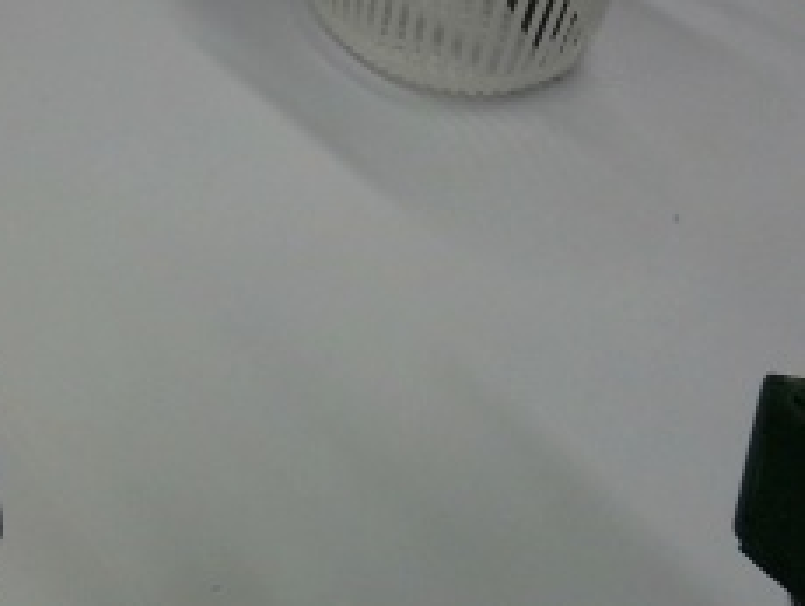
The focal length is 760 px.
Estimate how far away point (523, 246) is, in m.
0.254
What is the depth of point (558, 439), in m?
0.215
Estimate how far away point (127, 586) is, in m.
0.190
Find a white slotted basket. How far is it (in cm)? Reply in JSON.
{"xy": [463, 8], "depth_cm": 26.2}
